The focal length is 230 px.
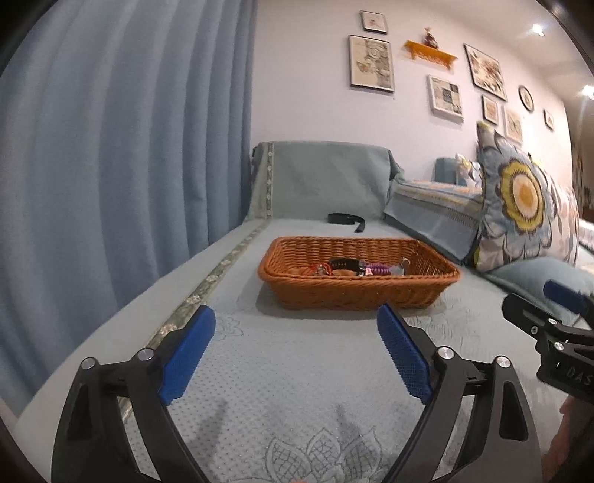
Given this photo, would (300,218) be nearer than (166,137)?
No

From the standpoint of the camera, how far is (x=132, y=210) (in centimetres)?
41.0

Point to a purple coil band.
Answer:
(377, 268)

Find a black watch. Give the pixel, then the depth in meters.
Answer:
[343,264], 0.347 meters

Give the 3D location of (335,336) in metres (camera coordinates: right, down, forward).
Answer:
(0.046, 0.107, 0.254)

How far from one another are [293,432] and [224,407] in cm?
6.3

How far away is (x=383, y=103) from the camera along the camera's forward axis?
1218 millimetres

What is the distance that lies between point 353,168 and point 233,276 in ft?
3.313

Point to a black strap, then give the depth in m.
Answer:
(347, 220), 1.088 m

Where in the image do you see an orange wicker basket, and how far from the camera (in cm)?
(356, 294), 28.4 cm

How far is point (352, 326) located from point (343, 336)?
0.084ft

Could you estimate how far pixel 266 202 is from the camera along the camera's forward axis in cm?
121.1

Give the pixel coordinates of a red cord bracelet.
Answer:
(322, 268)

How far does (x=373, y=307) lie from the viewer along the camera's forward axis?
301 millimetres

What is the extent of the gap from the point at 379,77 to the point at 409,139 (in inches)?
18.67

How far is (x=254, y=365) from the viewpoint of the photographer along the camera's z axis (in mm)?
207

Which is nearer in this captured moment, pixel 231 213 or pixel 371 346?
pixel 371 346

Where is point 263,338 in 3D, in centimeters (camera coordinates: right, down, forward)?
(-3.8, 10.9, 25.1)

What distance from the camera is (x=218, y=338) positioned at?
0.246 meters

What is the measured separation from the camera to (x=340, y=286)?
0.264 metres

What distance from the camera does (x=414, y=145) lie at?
1.281 m

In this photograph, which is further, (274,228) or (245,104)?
(245,104)
